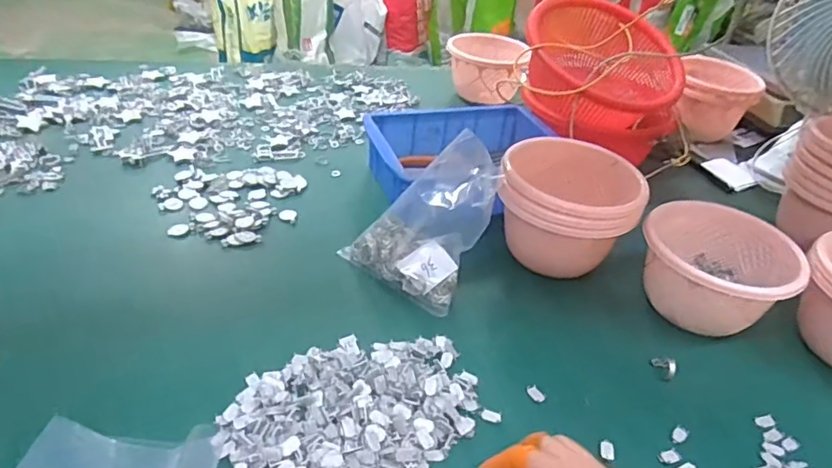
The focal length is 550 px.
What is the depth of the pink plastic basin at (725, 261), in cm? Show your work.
Opposite edges: (643, 268), (809, 268)
Physical size ≈ 17.0 cm
Size in the image = 809 − 643 = 166 px
Distance = focal length × physical size / size in the image = 550 × 17.0 / 166 = 56.3 cm
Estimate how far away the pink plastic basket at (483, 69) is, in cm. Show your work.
Opposite edges: (448, 53), (530, 54)
Physical size ≈ 14.5 cm
Size in the image = √((530 − 448)² + (54 − 53)²) = 82 px
Distance = focal length × physical size / size in the image = 550 × 14.5 / 82 = 97.3 cm
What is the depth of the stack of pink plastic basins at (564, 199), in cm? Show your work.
Opposite edges: (499, 197), (649, 197)
Physical size ≈ 17.0 cm
Size in the image = 649 − 499 = 150 px
Distance = focal length × physical size / size in the image = 550 × 17.0 / 150 = 62.3 cm
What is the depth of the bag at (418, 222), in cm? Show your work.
Opposite edges: (359, 268), (485, 146)
Physical size ≈ 18.0 cm
Size in the image = √((485 − 359)² + (268 − 146)²) = 175 px
Distance = focal length × physical size / size in the image = 550 × 18.0 / 175 = 56.6 cm
